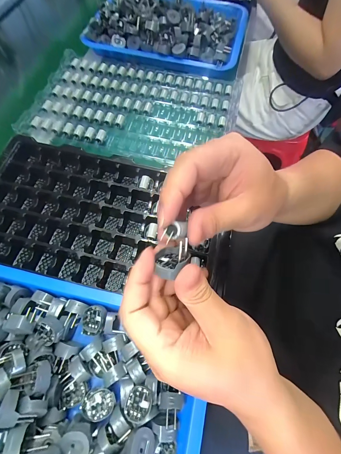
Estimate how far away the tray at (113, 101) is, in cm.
40.9
